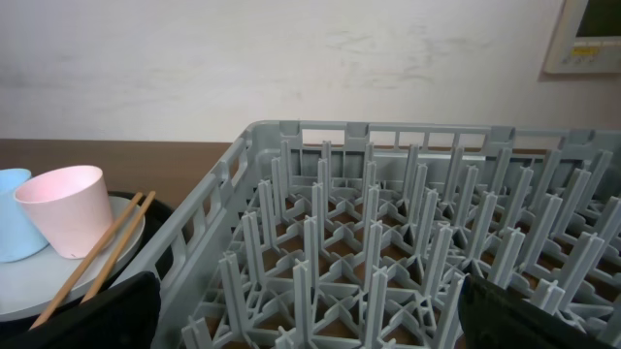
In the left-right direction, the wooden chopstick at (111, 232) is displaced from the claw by 21.8 centimetres left.
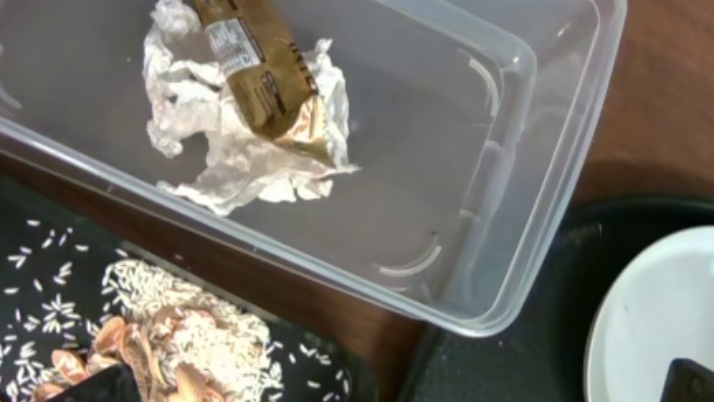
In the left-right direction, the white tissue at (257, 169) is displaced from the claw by 7.3 centimetres left.
